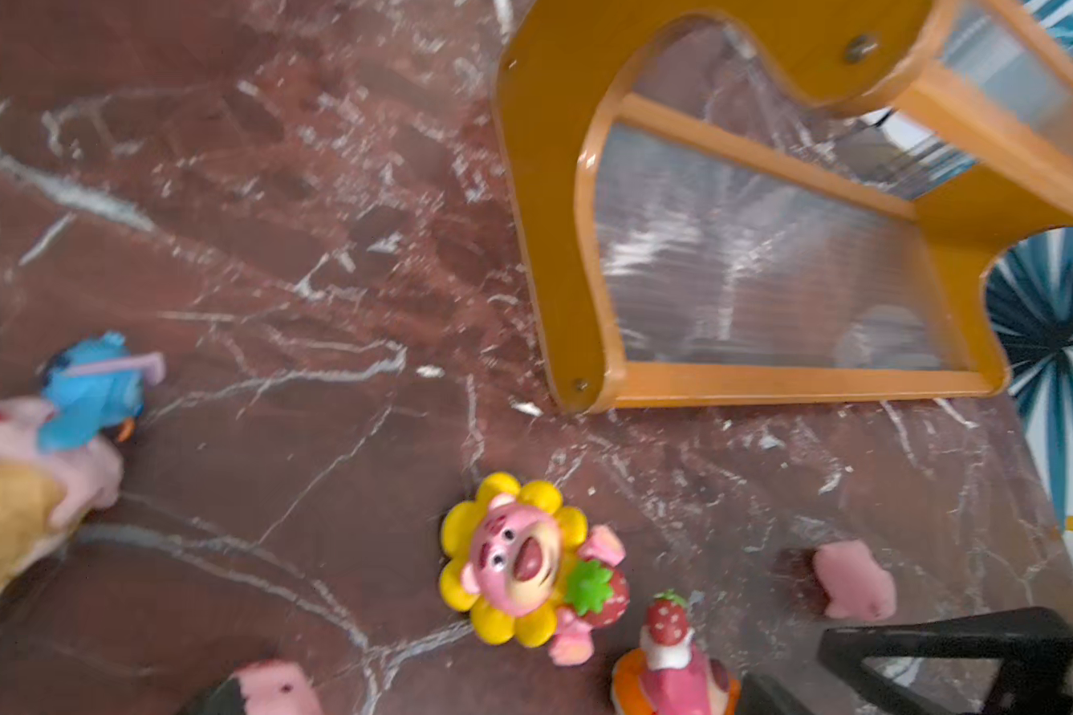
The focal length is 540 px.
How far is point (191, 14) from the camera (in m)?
0.225
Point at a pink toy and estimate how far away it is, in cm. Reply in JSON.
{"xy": [862, 589], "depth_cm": 30.0}
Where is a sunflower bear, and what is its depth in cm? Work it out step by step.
Pixel: (535, 579)
Endpoints: (451, 511), (600, 626)
Size in the image = sqrt((600 - 451)**2 + (626 - 511)**2) = 188 px
Real size ~ 6.6 cm
Distance = focal length * real size / size in the image = 540 * 6.6 / 188 = 19.0 cm
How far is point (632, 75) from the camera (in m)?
0.220
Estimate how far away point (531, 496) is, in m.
0.212
